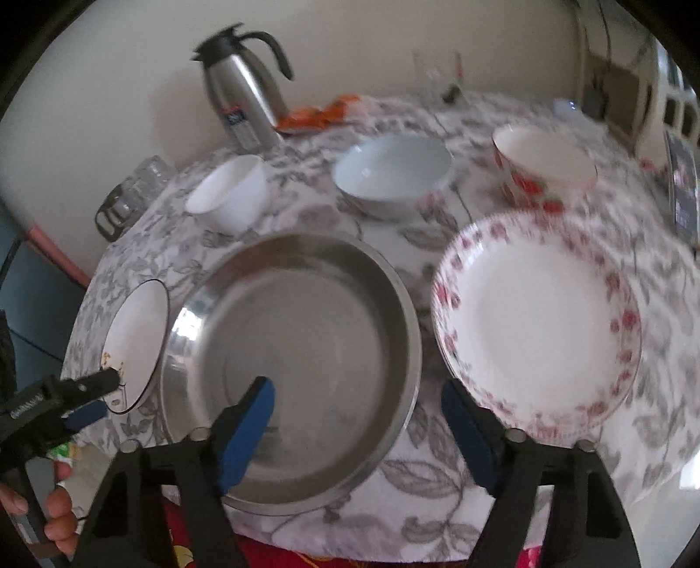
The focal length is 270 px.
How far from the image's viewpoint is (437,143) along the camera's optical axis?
22.3cm

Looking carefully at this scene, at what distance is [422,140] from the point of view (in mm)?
235

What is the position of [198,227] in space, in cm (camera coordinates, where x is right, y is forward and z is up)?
(-24.9, 36.1, 12.8)

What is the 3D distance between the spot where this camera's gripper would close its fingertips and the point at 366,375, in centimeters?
6.5

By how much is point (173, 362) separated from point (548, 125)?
635mm

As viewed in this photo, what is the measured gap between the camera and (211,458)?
0.204 feet

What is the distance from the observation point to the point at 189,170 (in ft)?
1.768

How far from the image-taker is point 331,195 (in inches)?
11.85

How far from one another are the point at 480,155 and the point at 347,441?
0.349m

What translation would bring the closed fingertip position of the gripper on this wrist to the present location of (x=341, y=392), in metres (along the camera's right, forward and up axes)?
(-0.011, 0.062, -0.026)

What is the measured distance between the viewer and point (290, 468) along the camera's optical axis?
0.169m

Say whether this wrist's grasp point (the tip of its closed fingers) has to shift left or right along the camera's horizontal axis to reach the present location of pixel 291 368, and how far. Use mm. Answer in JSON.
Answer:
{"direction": "left", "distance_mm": 53}

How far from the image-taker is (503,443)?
0.064 metres

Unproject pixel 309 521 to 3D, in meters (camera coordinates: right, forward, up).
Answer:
(-0.033, 0.146, -0.153)

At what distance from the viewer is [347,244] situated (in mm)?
216

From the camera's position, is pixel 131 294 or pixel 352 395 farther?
pixel 131 294

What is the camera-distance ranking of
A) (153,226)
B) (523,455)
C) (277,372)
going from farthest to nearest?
1. (153,226)
2. (277,372)
3. (523,455)

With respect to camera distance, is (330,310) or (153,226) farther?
(153,226)

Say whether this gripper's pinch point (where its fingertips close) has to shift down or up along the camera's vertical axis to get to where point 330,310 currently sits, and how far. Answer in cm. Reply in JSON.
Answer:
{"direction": "up", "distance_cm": 3.4}

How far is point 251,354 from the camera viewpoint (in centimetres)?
22.6

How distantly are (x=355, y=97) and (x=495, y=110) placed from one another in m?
0.253

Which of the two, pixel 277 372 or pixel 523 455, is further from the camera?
pixel 277 372

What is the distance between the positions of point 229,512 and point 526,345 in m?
0.271

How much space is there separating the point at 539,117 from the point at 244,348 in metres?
0.585

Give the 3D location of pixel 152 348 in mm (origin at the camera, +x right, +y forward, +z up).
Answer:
(-251, 261, -50)

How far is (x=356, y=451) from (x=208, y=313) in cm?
19.8

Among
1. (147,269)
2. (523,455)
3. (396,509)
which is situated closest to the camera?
(523,455)
